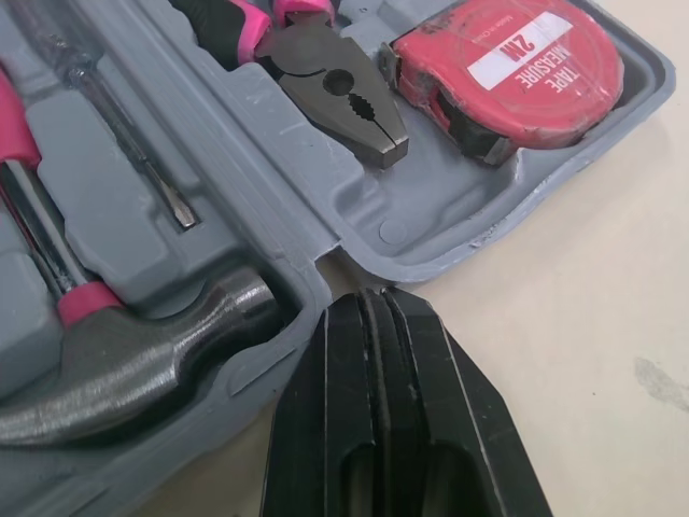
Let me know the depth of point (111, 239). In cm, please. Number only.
10.0
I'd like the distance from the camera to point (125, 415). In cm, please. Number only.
8.3
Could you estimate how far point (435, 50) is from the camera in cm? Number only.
12.2
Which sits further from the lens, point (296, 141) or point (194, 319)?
point (296, 141)
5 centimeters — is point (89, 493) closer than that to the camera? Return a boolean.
False
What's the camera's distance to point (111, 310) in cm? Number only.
9.3
